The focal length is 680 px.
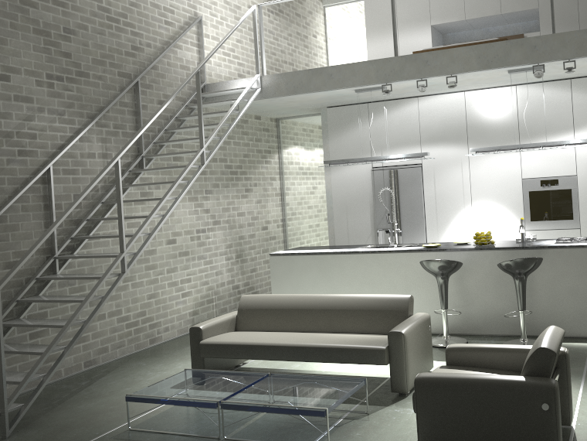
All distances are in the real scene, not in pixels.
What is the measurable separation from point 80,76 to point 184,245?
2.59 m

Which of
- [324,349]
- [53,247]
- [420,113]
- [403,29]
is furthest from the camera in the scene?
[403,29]

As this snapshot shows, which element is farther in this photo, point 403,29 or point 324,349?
point 403,29

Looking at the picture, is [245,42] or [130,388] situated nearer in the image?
[130,388]

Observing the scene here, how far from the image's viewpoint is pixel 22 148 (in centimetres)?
669

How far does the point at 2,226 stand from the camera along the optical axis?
21.2 ft

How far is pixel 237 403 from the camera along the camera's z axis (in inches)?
191

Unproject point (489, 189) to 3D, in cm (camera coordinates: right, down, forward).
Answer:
(269, -42, 929)

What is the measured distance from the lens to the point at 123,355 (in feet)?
25.8

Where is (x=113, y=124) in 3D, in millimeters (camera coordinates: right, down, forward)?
(-2039, -1092, 7838)

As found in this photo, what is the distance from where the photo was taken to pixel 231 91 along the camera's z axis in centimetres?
905

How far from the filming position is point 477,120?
30.5ft

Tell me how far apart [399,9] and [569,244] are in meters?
6.19

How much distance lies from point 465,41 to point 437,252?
590cm

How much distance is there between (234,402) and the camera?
16.0ft

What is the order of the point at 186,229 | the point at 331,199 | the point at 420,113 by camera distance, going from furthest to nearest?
the point at 331,199
the point at 420,113
the point at 186,229

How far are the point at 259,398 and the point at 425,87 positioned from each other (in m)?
5.38

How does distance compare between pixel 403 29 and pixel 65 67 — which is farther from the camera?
pixel 403 29

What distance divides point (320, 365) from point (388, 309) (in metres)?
1.01

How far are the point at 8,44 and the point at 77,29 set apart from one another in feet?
3.18

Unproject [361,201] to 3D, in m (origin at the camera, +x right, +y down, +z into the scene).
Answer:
(1.02, -0.28, 10.13)

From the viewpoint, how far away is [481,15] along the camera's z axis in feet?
36.9

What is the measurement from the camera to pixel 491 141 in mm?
9236
